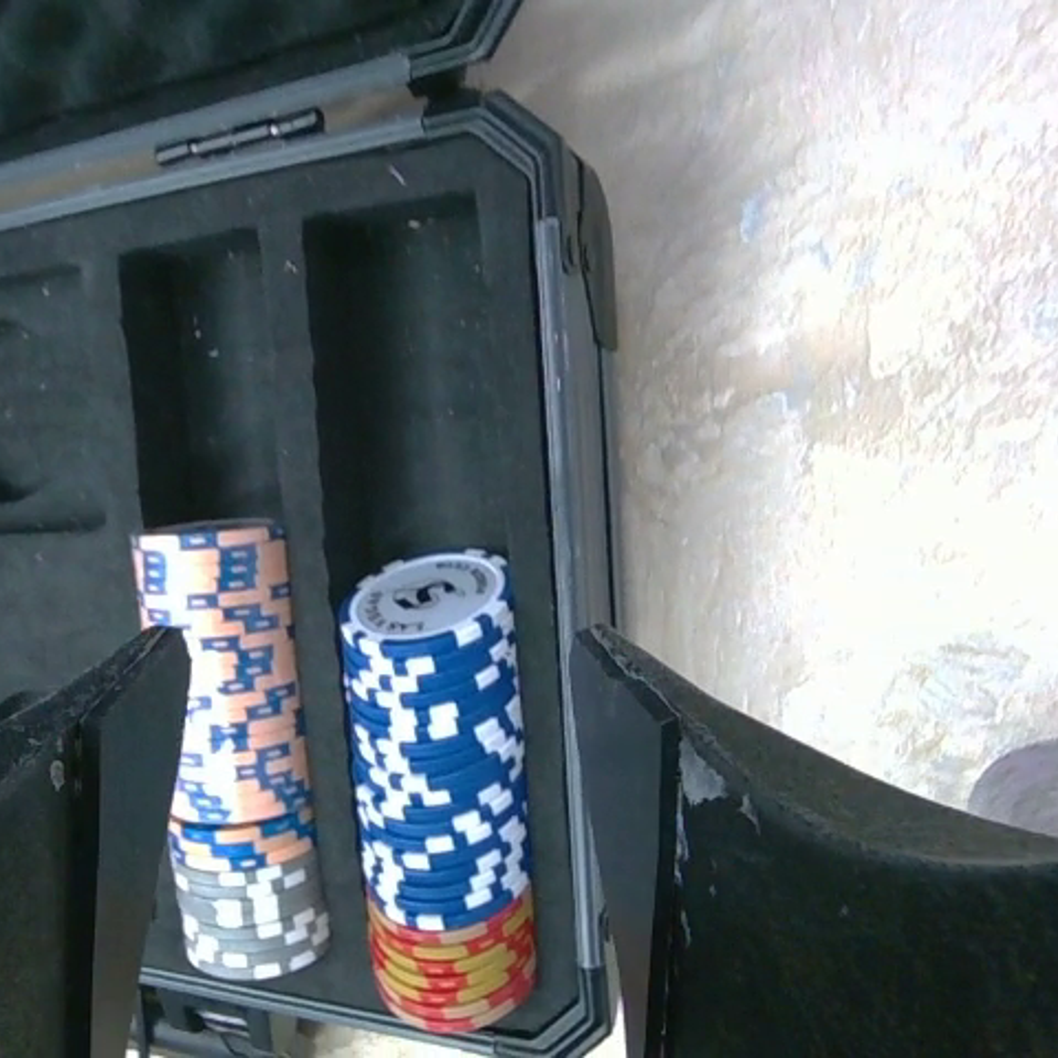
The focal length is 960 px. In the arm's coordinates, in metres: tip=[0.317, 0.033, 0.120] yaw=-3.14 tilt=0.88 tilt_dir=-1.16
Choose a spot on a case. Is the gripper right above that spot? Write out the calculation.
Case: pixel (223, 296)
Going straight down, the gripper lands at: (498, 591)
Error right in the image ≈ -0.080 m
Error up in the image ≈ 0.067 m
Image right, in the arm's axes = (cos(yaw), sin(yaw)) = (cos(-3.14), sin(-3.14)) = (-1.000, -0.002)
Image up, in the arm's axes = (-sin(yaw), cos(yaw)) = (0.002, -1.000)
Move = error right × image right + error up × image up = -0.080 × (-1.000, -0.002) + 0.067 × (0.002, -1.000) = (0.080, -0.067) m
New position = tip + move = (0.317, 0.033) + (0.080, -0.067) = (0.397, -0.034) m
Distance to move = √(0.080² + (-0.067)²) = 0.104 m
Lined up (within 0.02 m)? 0.104 ≥ 0.02, so no
